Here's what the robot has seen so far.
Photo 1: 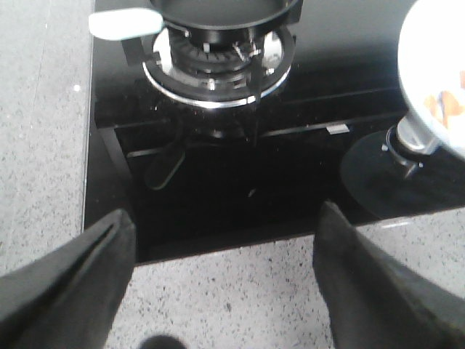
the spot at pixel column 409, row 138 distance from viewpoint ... 334 mm
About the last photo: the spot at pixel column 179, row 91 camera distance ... 378 mm
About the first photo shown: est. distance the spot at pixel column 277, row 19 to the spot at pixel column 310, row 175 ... 148 mm
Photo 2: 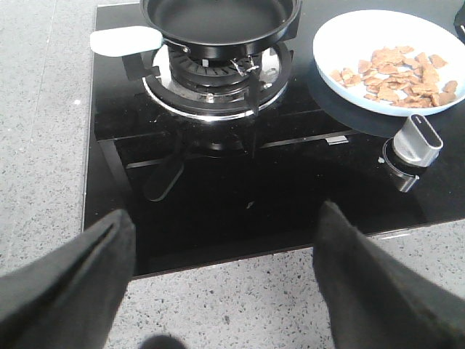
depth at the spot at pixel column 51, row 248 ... 302 mm
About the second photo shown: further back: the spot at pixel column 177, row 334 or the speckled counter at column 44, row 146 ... The speckled counter at column 44, row 146
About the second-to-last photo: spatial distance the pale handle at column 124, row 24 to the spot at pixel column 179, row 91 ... 99 mm
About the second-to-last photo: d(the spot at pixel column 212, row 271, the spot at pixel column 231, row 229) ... 38 mm
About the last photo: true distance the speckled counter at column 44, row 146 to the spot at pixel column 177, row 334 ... 234 mm
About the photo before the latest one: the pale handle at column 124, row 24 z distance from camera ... 293 mm
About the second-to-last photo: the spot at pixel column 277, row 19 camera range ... 332 mm
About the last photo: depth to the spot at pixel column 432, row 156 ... 320 mm
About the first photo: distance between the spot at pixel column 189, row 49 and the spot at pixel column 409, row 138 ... 238 mm
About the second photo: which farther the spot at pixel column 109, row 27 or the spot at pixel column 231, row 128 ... The spot at pixel column 109, row 27
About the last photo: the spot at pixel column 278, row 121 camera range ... 388 mm
